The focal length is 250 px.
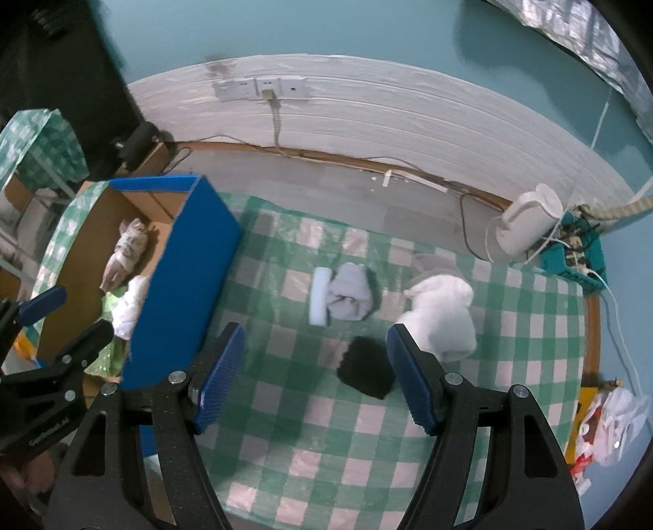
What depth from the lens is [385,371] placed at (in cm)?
22.5

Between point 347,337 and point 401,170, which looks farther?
point 401,170

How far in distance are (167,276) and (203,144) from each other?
990mm

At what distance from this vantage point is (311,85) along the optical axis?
60.0 centimetres

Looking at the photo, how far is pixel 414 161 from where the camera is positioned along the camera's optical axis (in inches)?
29.39

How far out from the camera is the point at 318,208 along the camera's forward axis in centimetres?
78.7

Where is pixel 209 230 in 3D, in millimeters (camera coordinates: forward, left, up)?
(247, 111, 35)

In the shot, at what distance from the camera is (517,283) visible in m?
0.270

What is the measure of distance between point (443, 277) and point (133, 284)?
1.197 ft

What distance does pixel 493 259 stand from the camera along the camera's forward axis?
2.219 feet

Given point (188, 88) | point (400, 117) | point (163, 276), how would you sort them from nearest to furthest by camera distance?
point (163, 276) < point (400, 117) < point (188, 88)

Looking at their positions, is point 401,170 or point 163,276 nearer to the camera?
point 163,276

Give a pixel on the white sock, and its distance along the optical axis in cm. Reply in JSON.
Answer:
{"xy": [442, 316], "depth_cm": 22.0}

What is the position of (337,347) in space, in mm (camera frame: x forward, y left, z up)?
(275, -25, -96)

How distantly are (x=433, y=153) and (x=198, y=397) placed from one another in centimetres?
84.6

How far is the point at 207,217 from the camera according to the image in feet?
0.785

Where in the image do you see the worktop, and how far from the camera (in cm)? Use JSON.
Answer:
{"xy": [285, 456], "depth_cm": 22.1}

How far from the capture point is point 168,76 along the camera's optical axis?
0.617 m

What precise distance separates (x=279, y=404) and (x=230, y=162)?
2.991 ft

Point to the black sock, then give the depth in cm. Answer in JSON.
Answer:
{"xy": [365, 371], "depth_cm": 23.1}
